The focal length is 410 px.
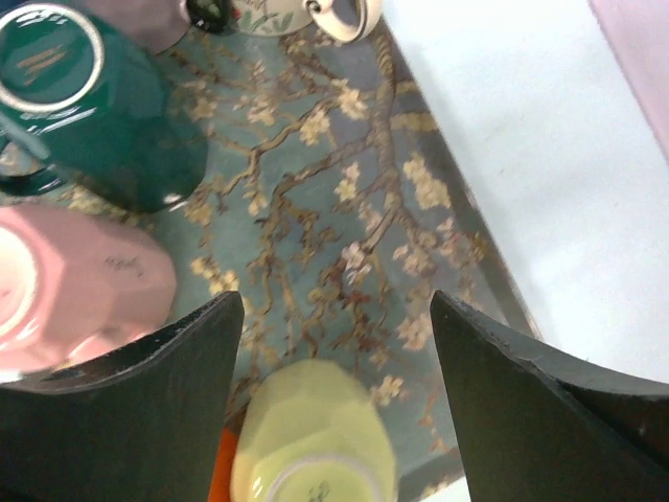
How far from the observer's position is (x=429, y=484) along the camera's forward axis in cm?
26.8

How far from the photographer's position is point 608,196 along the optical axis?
31.6 centimetres

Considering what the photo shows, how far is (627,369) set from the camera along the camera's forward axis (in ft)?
0.99

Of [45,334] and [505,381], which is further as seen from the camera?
[45,334]

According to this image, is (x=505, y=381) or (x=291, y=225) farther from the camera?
(x=291, y=225)

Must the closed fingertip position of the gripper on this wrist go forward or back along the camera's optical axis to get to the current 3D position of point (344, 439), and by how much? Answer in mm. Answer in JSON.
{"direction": "forward", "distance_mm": 21}

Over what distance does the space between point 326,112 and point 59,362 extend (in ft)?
0.72

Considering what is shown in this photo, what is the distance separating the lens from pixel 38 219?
16.7 cm

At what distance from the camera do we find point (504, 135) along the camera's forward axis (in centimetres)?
31.2

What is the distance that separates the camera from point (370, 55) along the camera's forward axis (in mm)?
303

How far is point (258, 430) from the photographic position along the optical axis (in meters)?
0.18

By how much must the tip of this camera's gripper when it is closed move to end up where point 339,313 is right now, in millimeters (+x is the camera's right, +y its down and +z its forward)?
(1, 24, 129)

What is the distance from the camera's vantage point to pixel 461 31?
0.32 m

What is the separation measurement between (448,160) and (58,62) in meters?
0.23

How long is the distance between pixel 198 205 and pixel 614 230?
310mm

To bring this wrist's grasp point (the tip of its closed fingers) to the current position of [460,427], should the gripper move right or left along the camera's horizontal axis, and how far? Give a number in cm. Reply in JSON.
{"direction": "right", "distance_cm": 3.7}

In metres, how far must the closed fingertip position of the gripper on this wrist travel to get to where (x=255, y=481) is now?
0.08

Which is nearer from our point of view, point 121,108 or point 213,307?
point 213,307

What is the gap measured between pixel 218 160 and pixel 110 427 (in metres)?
0.24

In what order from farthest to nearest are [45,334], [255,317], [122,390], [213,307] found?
[255,317] > [45,334] > [213,307] > [122,390]

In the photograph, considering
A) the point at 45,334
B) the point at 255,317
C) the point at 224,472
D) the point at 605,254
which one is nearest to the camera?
the point at 45,334

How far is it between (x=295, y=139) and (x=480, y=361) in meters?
0.23

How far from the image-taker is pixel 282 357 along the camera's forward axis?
0.889ft

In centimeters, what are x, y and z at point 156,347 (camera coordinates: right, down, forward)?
(-4.1, 2.1, 9.2)

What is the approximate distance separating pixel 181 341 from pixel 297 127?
0.732 ft

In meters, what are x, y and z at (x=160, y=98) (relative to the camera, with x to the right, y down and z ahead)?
(-0.088, -0.076, 0.199)

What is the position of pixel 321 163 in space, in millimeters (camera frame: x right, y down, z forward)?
(-12, -63, 288)
